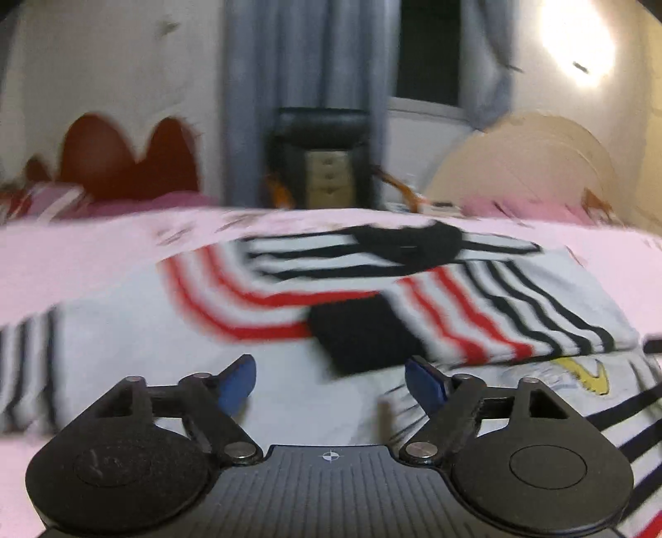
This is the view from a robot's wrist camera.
What distance is there between the spot at pixel (552, 113) and the spot at pixel (106, 346) in metres?
Answer: 2.194 metres.
How far is the pink bed sheet near (83, 265) from where the picture was taken in metres?
Answer: 0.285 metres.
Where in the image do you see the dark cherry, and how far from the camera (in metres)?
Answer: This photo doesn't show any dark cherry.
